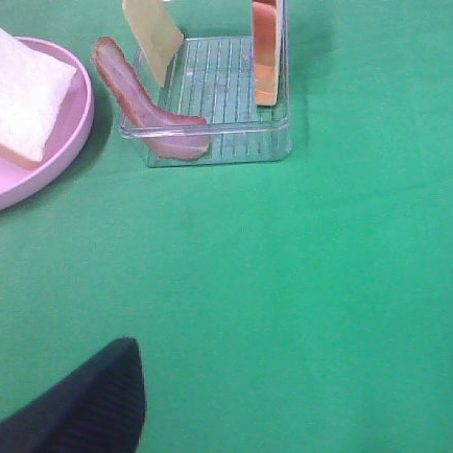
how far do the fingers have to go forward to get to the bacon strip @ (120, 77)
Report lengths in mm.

Approximately 310 millimetres

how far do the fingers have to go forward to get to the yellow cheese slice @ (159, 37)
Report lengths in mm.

Approximately 412 millimetres

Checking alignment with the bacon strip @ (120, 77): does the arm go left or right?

Left

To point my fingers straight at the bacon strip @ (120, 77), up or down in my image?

Up

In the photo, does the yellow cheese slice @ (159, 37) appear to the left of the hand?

Yes

